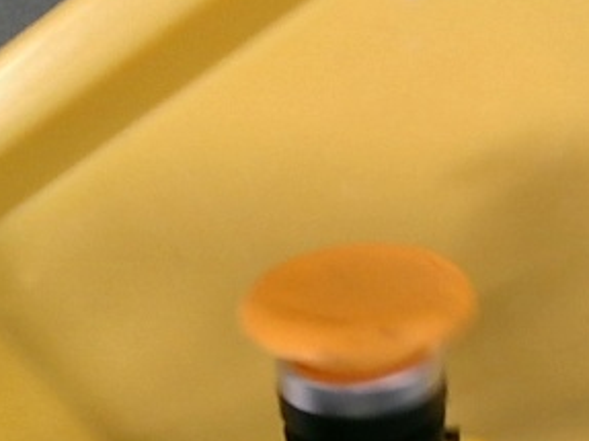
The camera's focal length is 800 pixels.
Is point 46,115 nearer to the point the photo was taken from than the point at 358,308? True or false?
false

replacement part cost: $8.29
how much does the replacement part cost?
it costs $8.29.

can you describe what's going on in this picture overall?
it's a blurry close-up of a smooth yellow surface with a raised edge, like the inside of a tray or bin. a round, flared piece sits on top of a cylinder that comes up from the bottom of the frame. there's a small dark patch in the top left corner and a soft shadow on the right.

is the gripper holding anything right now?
no, i can't see anything being held.

